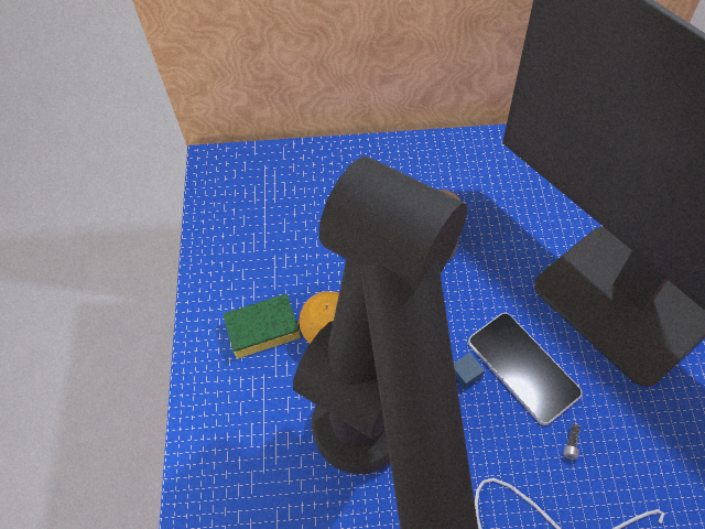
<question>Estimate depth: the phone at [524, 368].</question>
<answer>roughly 944 mm</answer>
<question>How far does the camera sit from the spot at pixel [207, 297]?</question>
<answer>roughly 1032 mm</answer>
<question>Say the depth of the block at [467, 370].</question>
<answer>roughly 931 mm</answer>
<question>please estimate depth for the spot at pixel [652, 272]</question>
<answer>roughly 911 mm</answer>
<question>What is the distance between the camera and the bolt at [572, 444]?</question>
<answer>roughly 883 mm</answer>
